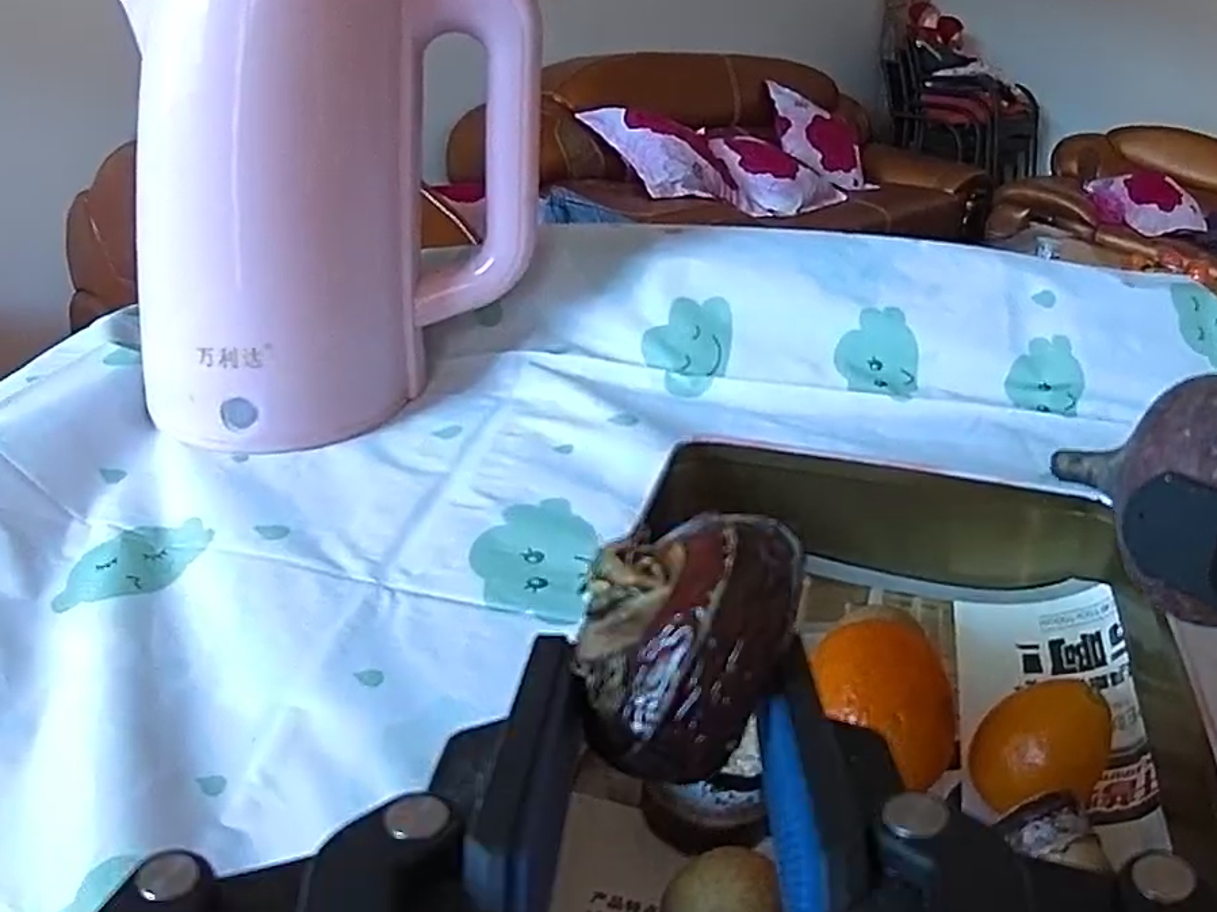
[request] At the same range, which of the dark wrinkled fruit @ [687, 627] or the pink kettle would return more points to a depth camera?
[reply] The pink kettle.
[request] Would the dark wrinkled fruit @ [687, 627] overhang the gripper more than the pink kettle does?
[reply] No.
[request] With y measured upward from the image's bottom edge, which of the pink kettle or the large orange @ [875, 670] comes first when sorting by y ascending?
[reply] The large orange.
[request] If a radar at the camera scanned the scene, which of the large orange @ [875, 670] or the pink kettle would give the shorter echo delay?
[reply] The large orange.
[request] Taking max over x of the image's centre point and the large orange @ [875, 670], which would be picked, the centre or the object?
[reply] The object.
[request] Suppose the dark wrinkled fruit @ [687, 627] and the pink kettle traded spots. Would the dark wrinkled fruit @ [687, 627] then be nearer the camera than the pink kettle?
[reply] No.
